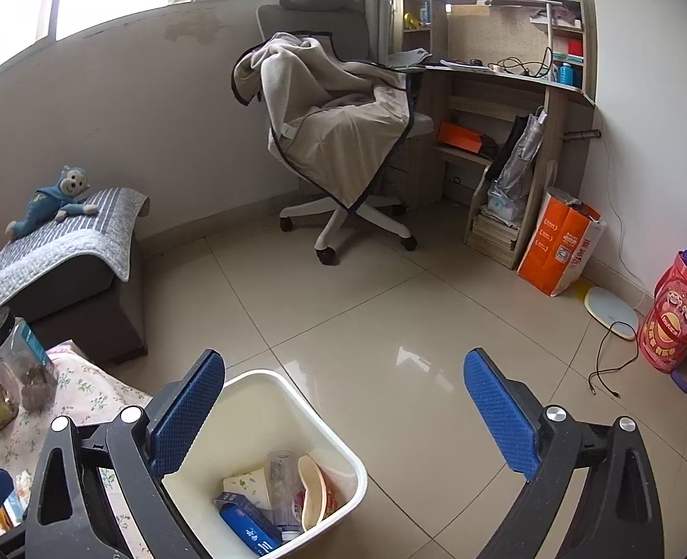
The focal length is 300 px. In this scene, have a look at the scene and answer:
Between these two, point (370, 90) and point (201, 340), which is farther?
point (370, 90)

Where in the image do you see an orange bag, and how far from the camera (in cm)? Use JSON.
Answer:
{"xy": [560, 250], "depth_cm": 78.0}

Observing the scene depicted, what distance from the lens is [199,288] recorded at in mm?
927

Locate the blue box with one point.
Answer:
[249, 529]

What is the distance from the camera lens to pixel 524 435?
62mm

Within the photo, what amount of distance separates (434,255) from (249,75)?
0.943 m

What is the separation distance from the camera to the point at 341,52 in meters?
0.973

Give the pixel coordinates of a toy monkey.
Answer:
(53,196)

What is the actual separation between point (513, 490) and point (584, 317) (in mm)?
675

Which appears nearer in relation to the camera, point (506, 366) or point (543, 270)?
point (506, 366)

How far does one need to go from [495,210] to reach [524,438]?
112.5 centimetres

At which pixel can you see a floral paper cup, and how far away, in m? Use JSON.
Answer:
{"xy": [247, 484], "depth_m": 0.398}

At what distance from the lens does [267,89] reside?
2.190 feet

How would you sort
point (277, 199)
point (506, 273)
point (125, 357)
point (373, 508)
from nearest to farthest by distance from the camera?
point (373, 508)
point (125, 357)
point (506, 273)
point (277, 199)

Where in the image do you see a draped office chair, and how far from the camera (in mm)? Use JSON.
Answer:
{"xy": [341, 149], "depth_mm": 738}

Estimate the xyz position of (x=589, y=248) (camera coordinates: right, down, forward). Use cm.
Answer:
(83.5, -9.8, 74.4)

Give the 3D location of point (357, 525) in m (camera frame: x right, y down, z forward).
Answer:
(0.024, 0.441, 0.394)

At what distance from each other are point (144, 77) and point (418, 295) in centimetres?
128.8

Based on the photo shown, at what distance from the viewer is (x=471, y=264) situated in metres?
1.032

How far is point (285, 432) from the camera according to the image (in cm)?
42.8

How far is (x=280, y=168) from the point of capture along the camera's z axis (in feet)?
4.284

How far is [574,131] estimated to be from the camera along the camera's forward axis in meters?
0.772
